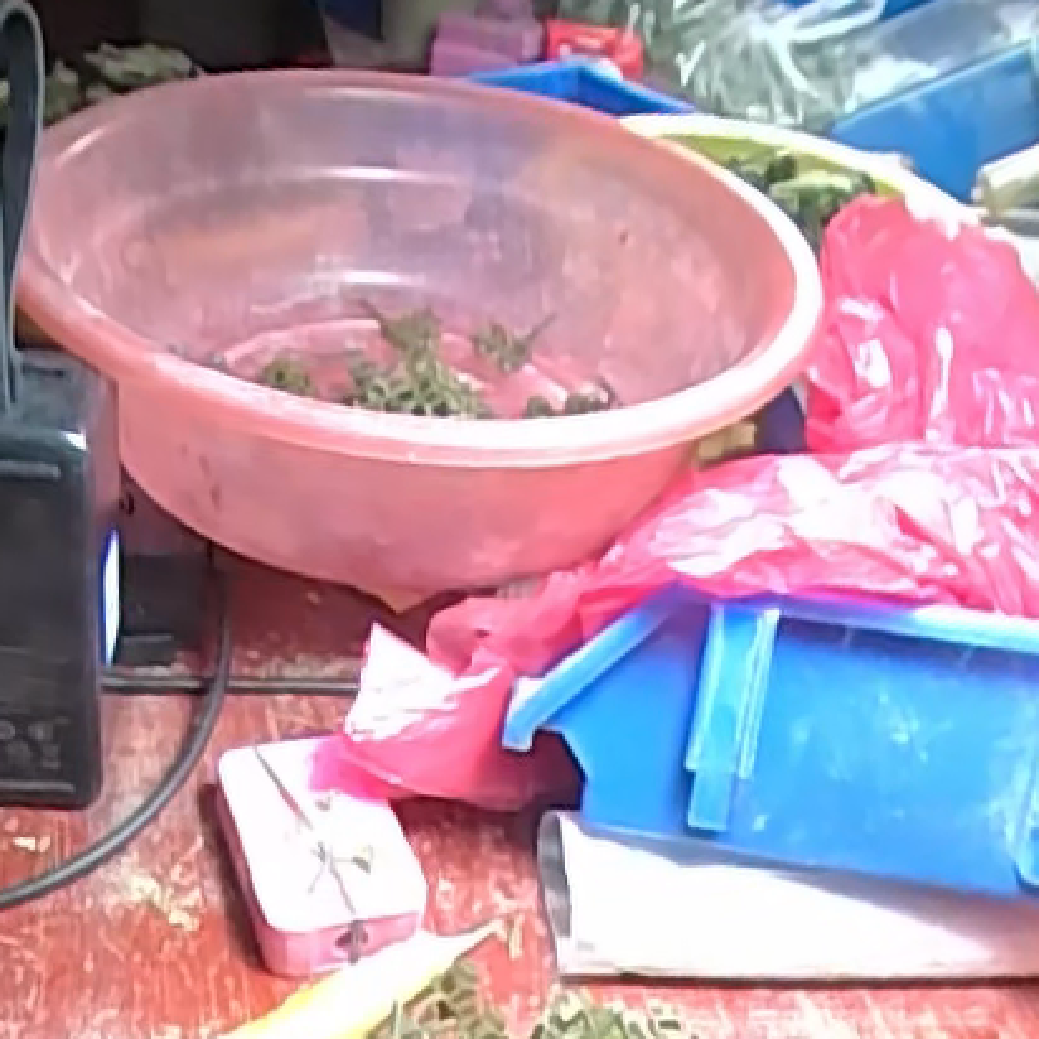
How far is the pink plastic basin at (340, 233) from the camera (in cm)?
48.4
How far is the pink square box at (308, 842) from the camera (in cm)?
40.8
